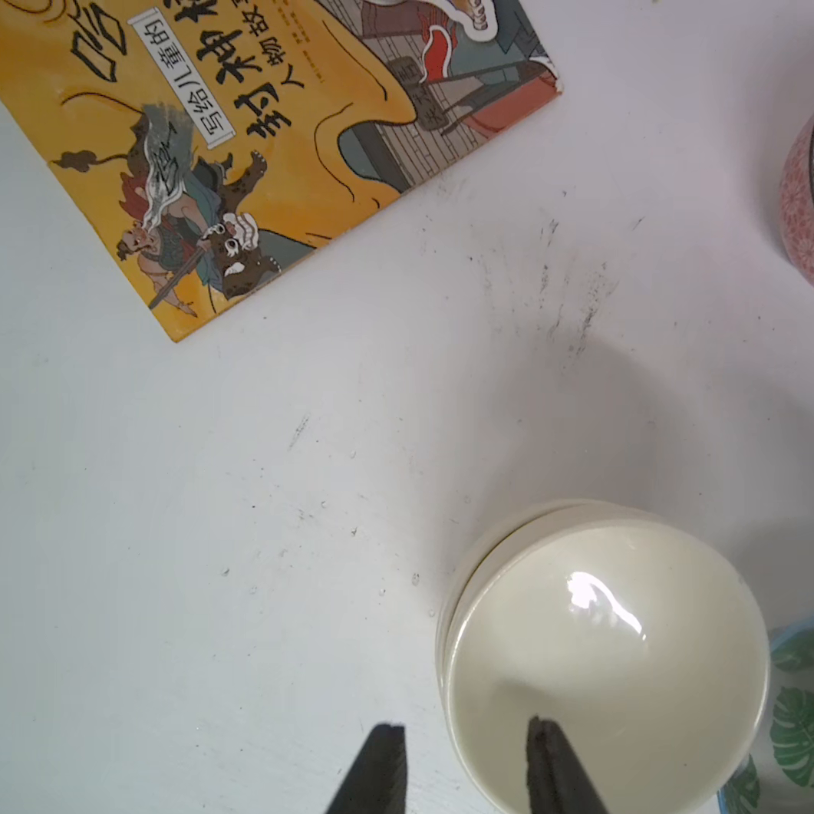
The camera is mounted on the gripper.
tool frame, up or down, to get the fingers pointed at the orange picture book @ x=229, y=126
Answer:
up
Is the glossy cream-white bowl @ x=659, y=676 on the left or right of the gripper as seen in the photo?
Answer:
right
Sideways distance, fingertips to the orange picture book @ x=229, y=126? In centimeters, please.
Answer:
left by 10.9 centimeters
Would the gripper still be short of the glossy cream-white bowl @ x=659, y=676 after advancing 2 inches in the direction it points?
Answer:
yes
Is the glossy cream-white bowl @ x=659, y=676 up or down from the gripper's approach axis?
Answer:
down
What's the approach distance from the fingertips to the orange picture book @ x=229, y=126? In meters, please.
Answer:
0.211 meters
